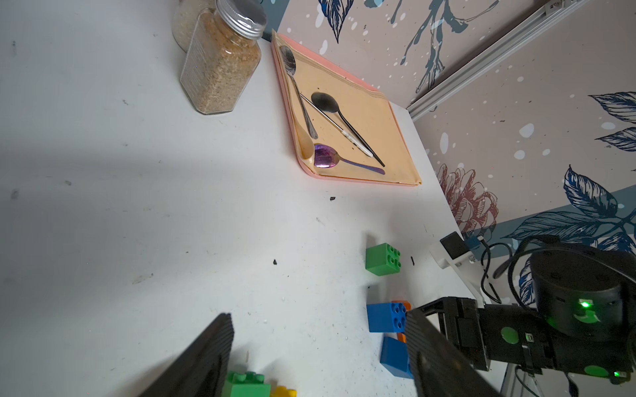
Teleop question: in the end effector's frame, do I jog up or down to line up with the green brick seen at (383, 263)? down
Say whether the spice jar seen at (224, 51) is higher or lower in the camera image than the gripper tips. higher
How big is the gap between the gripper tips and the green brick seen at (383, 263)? ~24.5 cm
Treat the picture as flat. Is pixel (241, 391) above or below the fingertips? below
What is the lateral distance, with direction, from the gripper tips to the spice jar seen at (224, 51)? 8.3 cm to the left
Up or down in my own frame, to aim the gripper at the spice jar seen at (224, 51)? up
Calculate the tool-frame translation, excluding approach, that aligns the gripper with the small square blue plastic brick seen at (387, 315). 9.1 cm to the right / 17.2 cm down
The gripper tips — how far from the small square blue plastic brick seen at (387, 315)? ~23.3 cm
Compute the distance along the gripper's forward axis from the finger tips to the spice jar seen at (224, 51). ~17.1 cm
